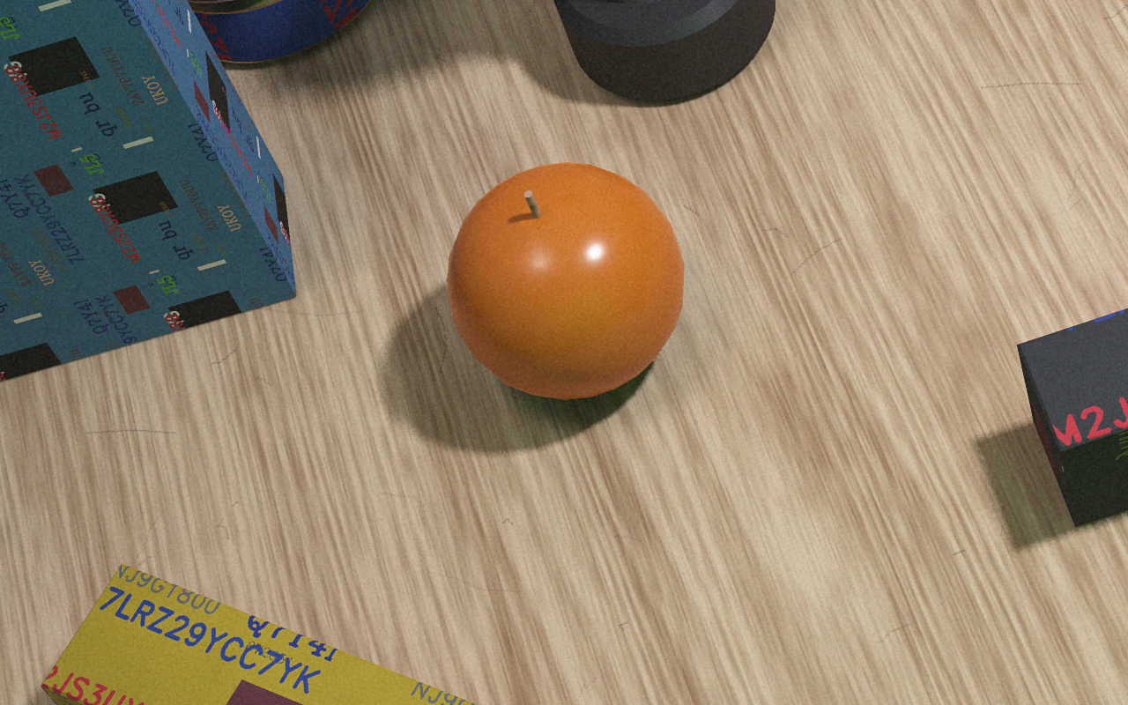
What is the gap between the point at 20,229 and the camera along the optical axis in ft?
2.786

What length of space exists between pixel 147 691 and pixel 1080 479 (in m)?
0.267

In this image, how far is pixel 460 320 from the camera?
32.13 inches

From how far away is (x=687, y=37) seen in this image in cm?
87.5

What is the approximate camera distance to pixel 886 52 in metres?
0.890

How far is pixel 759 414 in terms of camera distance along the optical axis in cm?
82.3

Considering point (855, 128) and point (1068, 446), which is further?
point (855, 128)

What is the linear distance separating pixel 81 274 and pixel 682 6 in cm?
20.9

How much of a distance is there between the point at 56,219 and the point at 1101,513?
32.9 cm

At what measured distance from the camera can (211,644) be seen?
0.778 meters

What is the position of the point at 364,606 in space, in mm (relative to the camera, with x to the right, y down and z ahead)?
(-60, 76, 820)

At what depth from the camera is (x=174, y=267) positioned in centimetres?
87.4

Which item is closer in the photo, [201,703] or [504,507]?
[201,703]

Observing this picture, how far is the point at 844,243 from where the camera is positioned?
0.851 m

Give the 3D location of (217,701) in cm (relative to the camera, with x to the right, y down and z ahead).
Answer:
(-9.7, 9.7, 76.6)

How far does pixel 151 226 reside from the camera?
0.857 metres

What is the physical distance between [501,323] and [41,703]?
18.3 cm

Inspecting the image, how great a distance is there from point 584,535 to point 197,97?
6.98 inches

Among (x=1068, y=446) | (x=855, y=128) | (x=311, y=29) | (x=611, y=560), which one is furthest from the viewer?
(x=311, y=29)

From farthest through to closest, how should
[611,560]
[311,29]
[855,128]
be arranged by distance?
1. [311,29]
2. [855,128]
3. [611,560]

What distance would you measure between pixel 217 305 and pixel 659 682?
0.210 m

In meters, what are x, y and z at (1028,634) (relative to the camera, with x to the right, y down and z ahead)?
(0.128, 0.078, 0.758)
